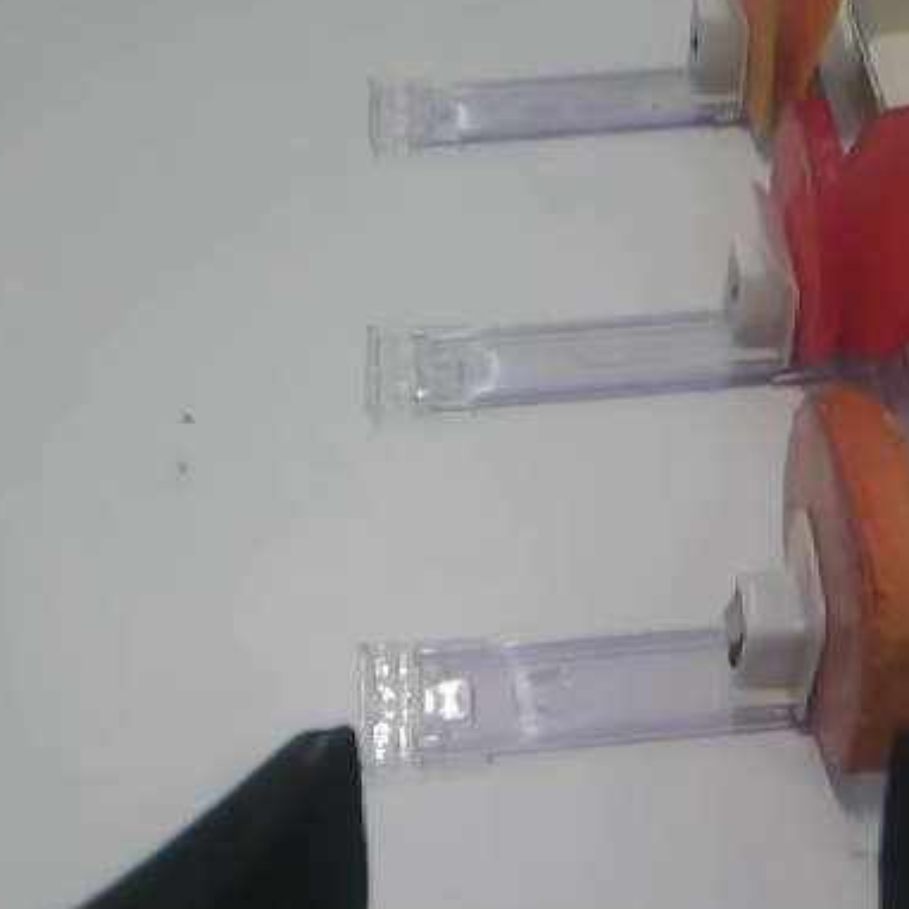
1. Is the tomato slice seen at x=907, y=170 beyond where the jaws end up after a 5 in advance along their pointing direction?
yes
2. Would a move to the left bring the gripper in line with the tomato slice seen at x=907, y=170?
no
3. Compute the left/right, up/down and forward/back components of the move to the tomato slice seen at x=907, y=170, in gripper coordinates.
3.6 in to the right / 1.4 in up / 10.5 in forward
